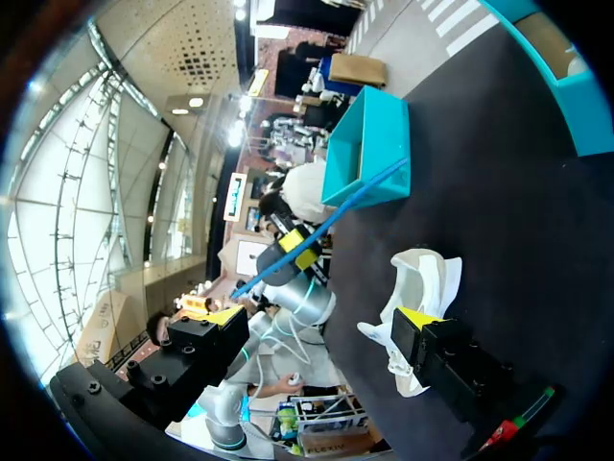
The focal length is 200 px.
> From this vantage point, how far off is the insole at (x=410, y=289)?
approximately 0.319 m
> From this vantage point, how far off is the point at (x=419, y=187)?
approximately 0.424 m
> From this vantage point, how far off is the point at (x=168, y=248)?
approximately 5.132 m
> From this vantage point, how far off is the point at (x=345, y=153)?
approximately 0.792 m
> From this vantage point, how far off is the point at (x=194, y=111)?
approximately 4.508 m
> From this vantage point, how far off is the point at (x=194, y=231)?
approximately 6.161 m
